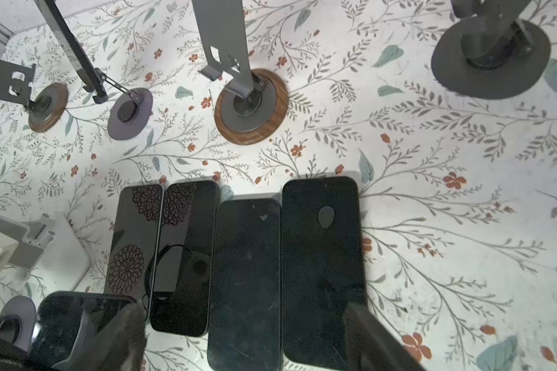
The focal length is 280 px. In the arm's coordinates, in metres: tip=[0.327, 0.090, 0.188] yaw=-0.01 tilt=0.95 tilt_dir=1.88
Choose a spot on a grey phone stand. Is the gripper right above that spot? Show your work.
Grey phone stand: at (504, 57)
Where the gripper would land: (322, 303)
Error right in the image ≈ 0.177 m
Error up in the image ≈ 0.182 m
Image right, in the arm's axes = (cos(yaw), sin(yaw)) = (cos(-0.01), sin(-0.01)) = (1.000, -0.010)
Image up, in the arm's axes = (-sin(yaw), cos(yaw)) = (0.010, 1.000)
Move = error right · image right + error up · image up = 0.177 · (1.000, -0.010) + 0.182 · (0.010, 1.000) = (0.179, 0.180) m
New position = tip + move = (0.327, 0.090) + (0.179, 0.180) = (0.506, 0.270) m
Length of the move = √(0.179² + 0.180²) = 0.254 m
Lined up (within 0.02 m)? 0.254 ≥ 0.02, so no
